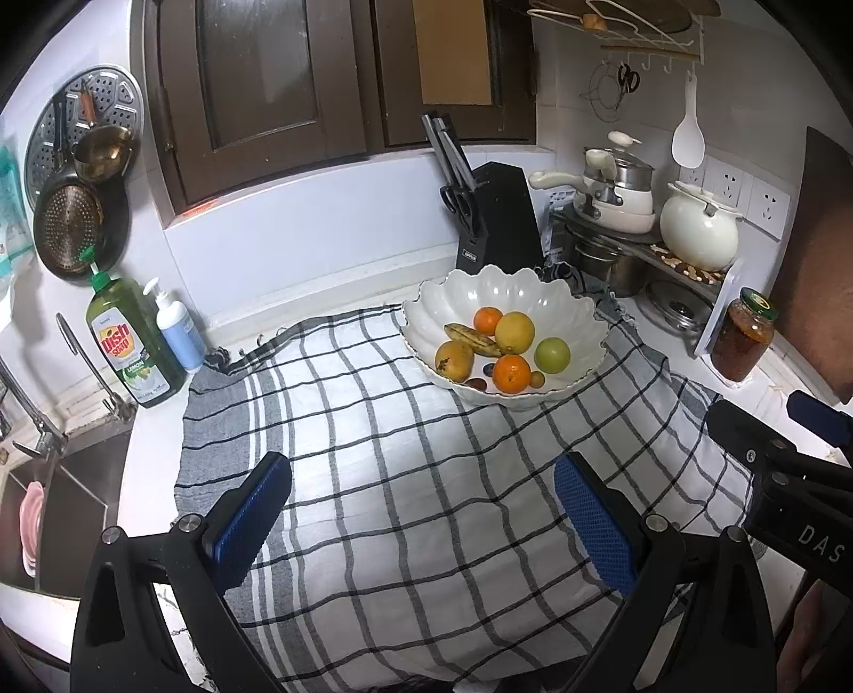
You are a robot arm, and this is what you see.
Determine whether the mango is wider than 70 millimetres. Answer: no
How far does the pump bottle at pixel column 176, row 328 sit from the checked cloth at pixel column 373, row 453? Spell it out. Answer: three hundred eighty-seven millimetres
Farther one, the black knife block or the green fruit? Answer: the black knife block
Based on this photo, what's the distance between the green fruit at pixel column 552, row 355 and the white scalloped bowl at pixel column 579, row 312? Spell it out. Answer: one hundred eight millimetres
